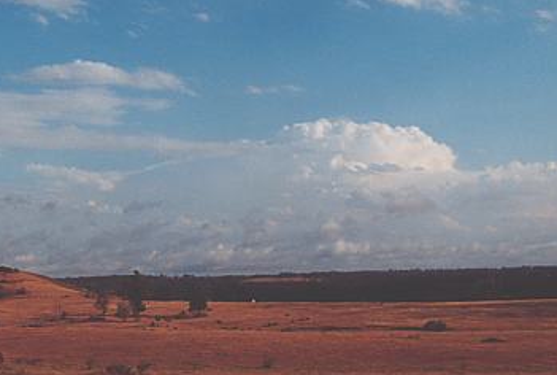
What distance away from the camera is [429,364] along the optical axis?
53.2 m

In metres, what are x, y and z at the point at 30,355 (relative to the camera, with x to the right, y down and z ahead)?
(-16.01, 10.83, 62.31)

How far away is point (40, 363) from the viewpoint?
5561 centimetres

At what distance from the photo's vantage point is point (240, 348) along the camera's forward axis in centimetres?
6490

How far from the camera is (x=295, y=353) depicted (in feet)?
201

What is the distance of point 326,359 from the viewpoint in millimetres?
56697

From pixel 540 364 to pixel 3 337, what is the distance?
43.8 m

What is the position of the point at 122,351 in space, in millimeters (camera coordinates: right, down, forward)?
(-10237, 10805, 63626)

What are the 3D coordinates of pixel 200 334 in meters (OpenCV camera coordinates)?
(-6.39, 12.02, 79.47)

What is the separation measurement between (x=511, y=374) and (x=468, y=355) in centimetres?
1209

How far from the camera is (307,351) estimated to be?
6230cm

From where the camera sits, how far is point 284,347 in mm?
65968

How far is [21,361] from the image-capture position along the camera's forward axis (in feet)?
184

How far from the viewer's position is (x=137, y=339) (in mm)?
73133
